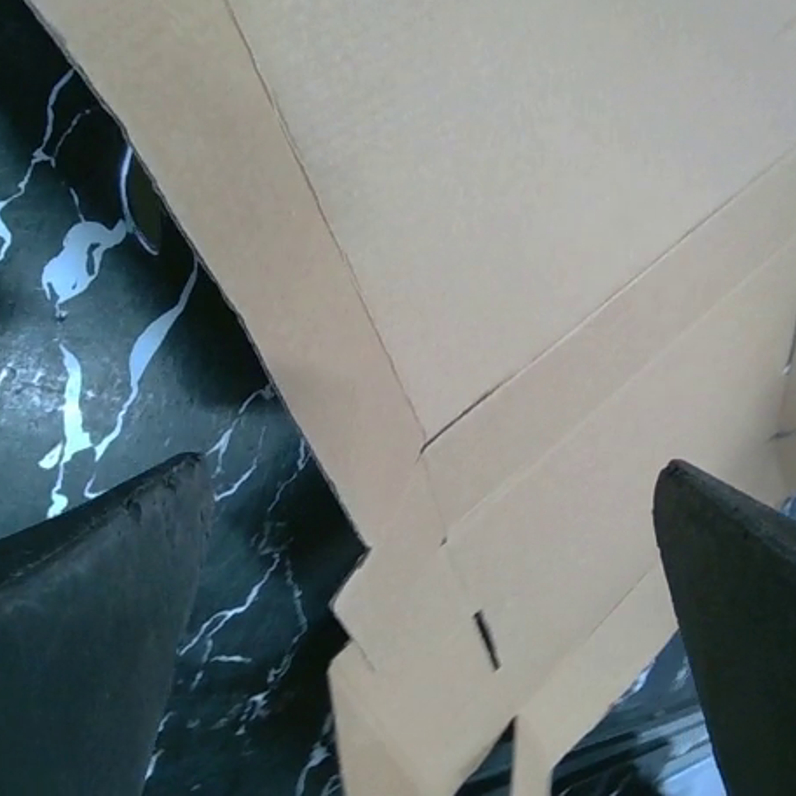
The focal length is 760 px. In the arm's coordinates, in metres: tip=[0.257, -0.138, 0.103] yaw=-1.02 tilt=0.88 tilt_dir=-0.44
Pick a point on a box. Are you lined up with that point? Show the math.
Box: pixel (536, 220)
Going straight down, the gripper lands at: (199, 349)
Offset right in the picture ≈ 0.126 m
Offset up in the picture ≈ 0.018 m
Picture right, in the arm's axes = (cos(yaw), sin(yaw)) = (cos(-1.02), sin(-1.02)) = (0.523, -0.852)
Picture up, in the arm's axes = (-sin(yaw), cos(yaw)) = (0.852, 0.523)
Move = offset right × picture right + offset up × picture up = 0.126 × (0.523, -0.852) + 0.018 × (0.852, 0.523) = (0.081, -0.098) m
Goal = tip + move = (0.257, -0.138) + (0.081, -0.098) = (0.338, -0.236) m
Distance to move = √(0.081² + (-0.098)²) = 0.127 m
Lined up (within 0.02 m)? 0.127 ≥ 0.02, so no
